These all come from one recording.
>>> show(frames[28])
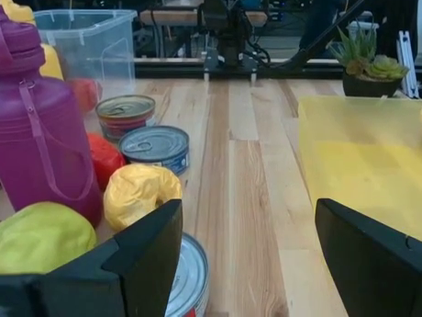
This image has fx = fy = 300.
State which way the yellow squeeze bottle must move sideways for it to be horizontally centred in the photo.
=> Right.
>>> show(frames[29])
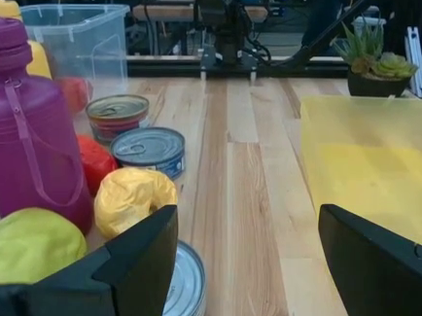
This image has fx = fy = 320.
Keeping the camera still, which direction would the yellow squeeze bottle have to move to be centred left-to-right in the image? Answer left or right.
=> Right.
